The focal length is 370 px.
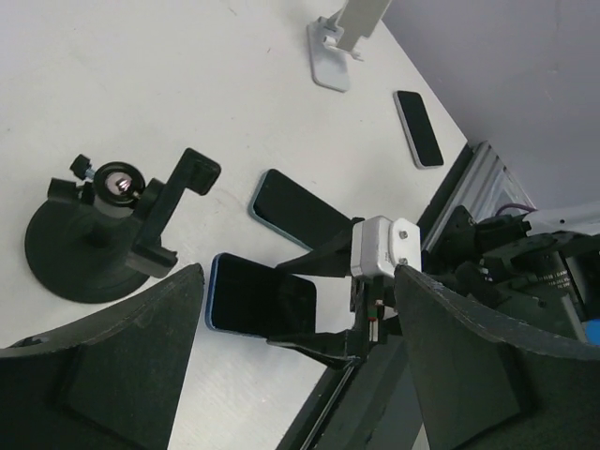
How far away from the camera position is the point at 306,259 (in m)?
0.364

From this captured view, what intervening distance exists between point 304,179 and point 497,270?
0.263 meters

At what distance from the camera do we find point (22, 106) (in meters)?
0.339

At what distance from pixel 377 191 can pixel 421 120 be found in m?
0.194

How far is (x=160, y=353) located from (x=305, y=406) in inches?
14.02

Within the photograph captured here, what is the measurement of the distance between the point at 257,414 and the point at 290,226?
21.5cm

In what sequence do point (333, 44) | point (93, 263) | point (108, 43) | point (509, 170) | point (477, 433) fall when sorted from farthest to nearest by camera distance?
point (509, 170) → point (333, 44) → point (108, 43) → point (93, 263) → point (477, 433)

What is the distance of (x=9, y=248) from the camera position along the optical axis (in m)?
0.310

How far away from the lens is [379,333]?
0.280 m

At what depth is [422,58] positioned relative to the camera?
0.735 metres

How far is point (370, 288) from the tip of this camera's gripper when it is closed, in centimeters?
14.6

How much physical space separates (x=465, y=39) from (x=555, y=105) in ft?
0.664

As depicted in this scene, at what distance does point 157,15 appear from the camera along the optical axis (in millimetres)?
436

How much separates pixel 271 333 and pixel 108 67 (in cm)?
32.9

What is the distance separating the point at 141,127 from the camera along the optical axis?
0.394 metres

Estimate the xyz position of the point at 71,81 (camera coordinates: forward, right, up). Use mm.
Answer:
(367, -233, 151)

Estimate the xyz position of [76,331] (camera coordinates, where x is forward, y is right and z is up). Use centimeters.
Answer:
(8.2, -5.1, -2.3)

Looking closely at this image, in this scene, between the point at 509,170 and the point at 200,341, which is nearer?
the point at 200,341

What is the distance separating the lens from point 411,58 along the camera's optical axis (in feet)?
2.450

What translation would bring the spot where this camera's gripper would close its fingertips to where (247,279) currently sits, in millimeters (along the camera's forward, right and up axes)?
(209, -51, -30)

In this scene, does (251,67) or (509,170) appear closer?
(251,67)

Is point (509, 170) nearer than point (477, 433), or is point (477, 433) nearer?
point (477, 433)

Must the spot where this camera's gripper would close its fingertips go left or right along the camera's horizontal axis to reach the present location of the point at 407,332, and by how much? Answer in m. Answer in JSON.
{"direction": "right", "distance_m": 0.040}

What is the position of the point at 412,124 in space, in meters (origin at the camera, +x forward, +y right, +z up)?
(0.638, 0.191, 0.186)

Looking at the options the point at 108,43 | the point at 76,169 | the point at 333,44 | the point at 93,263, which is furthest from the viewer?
the point at 333,44

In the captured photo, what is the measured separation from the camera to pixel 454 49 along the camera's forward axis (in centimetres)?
69.2

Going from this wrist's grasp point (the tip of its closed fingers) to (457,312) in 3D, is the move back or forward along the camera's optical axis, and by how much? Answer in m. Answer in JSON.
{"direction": "back", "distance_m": 0.056}
